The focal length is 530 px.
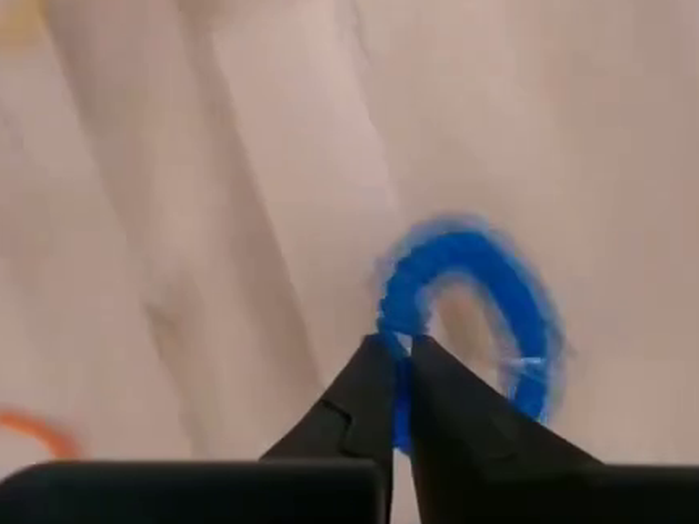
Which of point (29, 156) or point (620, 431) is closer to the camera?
point (620, 431)

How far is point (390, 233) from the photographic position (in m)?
0.160

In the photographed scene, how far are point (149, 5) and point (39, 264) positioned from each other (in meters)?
0.094

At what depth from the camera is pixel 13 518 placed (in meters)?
0.034

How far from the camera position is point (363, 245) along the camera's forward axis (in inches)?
6.36

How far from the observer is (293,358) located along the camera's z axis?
16.6 cm

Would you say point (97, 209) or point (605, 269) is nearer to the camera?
point (605, 269)

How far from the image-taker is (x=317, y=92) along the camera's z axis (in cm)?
16.2

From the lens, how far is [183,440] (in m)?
0.173

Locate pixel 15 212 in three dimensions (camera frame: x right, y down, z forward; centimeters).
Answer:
(-11.5, -1.7, 18.0)

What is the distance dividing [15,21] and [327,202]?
125mm

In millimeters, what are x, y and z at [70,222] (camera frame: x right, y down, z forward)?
(-94, -13, 177)

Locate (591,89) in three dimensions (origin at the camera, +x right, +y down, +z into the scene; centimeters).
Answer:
(7.0, -5.0, 15.0)

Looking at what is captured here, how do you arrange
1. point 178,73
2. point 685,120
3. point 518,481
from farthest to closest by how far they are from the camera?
point 178,73 → point 685,120 → point 518,481

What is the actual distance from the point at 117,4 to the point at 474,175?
0.422 ft

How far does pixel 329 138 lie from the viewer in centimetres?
16.2

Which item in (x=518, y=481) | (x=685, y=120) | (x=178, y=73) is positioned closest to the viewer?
(x=518, y=481)

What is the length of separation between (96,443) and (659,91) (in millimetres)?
209

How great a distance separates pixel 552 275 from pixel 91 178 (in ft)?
0.495

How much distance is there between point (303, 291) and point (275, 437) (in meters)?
0.048

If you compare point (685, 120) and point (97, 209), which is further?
point (97, 209)

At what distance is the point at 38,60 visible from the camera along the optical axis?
177 mm

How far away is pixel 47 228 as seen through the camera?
0.585 feet
